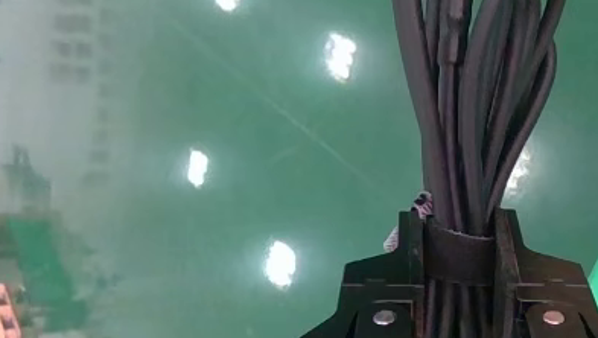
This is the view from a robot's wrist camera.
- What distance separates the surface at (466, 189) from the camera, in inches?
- 6.0 in
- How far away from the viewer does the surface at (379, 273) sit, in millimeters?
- 140 mm
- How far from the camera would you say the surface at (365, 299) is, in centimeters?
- 13.0 cm
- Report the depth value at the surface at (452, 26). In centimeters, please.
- 15.3 cm
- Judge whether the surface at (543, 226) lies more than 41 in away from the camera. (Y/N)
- N
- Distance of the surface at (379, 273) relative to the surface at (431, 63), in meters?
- 0.051 m
